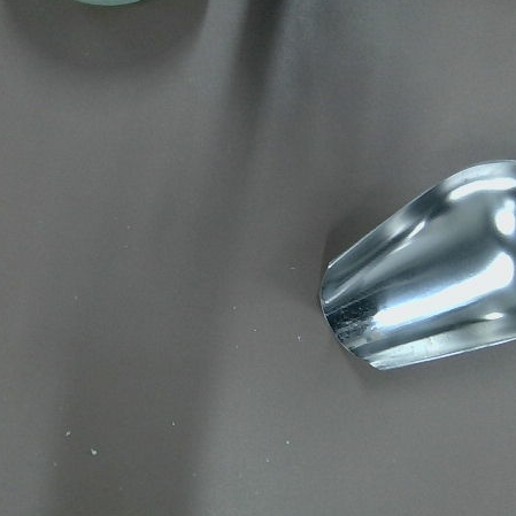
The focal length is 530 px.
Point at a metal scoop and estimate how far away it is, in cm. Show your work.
Pixel: (464, 266)
Opposite edges: (443, 181), (482, 347)
Span in the image = √((482 − 443)² + (347 − 181)²) = 171 px
True span ≈ 9.4 cm
Depth = focal length × true span ÷ span in the image = 530 × 9.4 ÷ 171 = 29.1 cm
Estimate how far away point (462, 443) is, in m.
0.320
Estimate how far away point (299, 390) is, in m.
0.324
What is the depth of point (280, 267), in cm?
32.9
